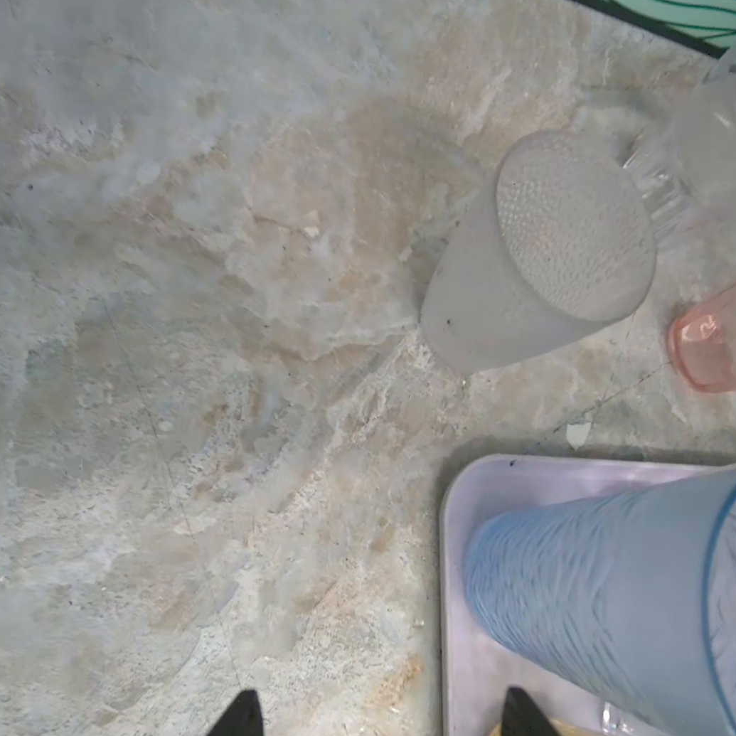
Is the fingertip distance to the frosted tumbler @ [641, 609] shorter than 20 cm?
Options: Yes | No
Yes
